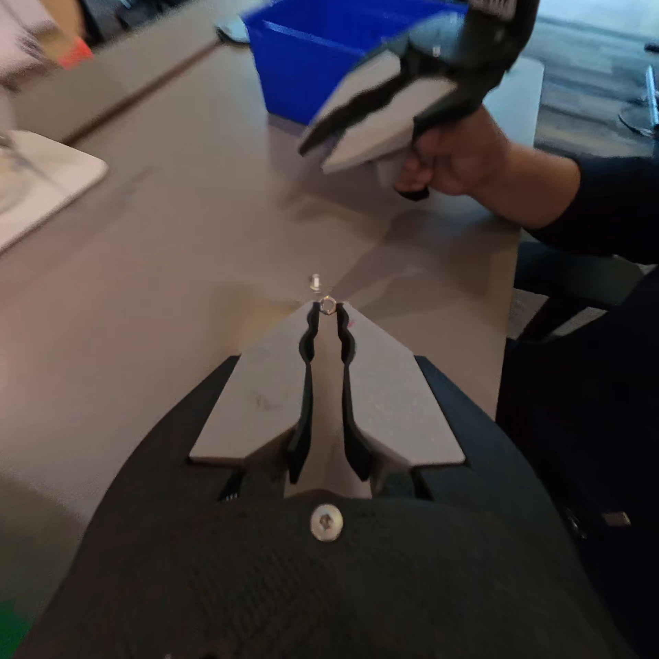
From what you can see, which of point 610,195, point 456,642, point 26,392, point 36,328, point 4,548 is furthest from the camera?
point 610,195

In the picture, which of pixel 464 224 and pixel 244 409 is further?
pixel 464 224

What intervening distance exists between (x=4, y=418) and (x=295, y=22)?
0.599 meters

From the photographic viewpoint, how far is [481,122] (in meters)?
0.219

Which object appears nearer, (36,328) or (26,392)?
(26,392)

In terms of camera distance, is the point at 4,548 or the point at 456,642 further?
the point at 4,548

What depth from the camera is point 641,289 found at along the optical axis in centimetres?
25.0

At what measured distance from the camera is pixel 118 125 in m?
0.398

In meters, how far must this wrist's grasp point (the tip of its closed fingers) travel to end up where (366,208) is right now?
0.239

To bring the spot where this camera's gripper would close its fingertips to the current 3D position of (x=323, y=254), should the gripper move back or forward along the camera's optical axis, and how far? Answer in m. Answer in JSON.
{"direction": "forward", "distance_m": 0.154}

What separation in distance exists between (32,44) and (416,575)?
1.403ft

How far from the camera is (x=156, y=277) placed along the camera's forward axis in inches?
11.14

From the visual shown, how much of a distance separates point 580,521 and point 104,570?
314 mm

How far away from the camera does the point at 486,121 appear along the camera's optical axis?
22.1 cm

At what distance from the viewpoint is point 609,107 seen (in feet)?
6.521

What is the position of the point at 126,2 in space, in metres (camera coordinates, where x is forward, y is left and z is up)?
(2.414, 1.773, 2.858)

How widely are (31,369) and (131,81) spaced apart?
49.6 cm

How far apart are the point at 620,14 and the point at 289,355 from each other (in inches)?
203.49

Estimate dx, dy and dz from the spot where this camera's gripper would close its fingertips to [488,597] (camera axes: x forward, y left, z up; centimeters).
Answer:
(-11.1, -2.4, -5.5)

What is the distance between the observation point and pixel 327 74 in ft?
1.115

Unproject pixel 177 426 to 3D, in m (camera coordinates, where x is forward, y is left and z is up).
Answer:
(0.071, 0.039, -0.025)

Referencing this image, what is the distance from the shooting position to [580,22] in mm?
2687

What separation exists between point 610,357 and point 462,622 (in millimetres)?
310

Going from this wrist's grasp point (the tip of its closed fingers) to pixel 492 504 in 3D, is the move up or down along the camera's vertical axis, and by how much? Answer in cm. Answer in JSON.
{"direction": "down", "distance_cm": 5.0}

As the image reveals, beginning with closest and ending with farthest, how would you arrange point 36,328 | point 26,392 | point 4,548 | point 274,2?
point 4,548, point 26,392, point 36,328, point 274,2

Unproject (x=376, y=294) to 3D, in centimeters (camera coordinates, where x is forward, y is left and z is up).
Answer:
(28.6, -4.8, 3.6)

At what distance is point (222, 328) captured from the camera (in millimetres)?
261
